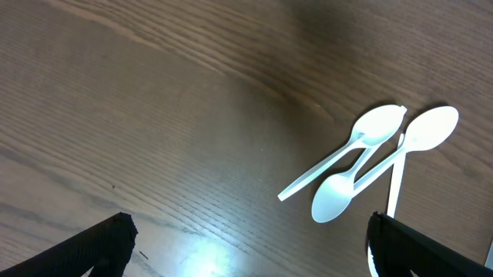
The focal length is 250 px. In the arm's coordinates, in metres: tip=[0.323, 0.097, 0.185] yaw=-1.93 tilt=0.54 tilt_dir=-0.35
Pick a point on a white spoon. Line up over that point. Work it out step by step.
White spoon: pixel (377, 125)
Where the gripper would land: (247, 181)
Gap right in the image ≈ 0.149 m
Gap up in the image ≈ 0.067 m
Image right, in the arm's axes = (cos(yaw), sin(yaw)) = (cos(-1.93), sin(-1.93)) = (-0.352, -0.936)
Image up, in the arm's axes = (-sin(yaw), cos(yaw)) = (0.936, -0.352)
Move = gap right × image right + gap up × image up = 0.149 × (-0.352, -0.936) + 0.067 × (0.936, -0.352) = (0.010, -0.163) m
Target = tip + move = (0.323, 0.097) + (0.010, -0.163) = (0.333, -0.066) m
Distance to move = √(0.010² + (-0.163)²) = 0.163 m
Already lined up (within 0.02 m)? 0.163 ≥ 0.02, so no
